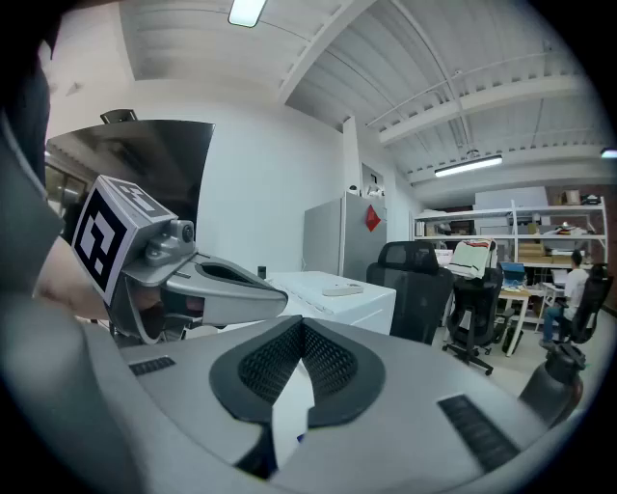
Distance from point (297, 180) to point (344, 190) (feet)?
2.0
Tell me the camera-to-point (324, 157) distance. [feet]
4.8
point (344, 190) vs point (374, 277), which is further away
point (344, 190)
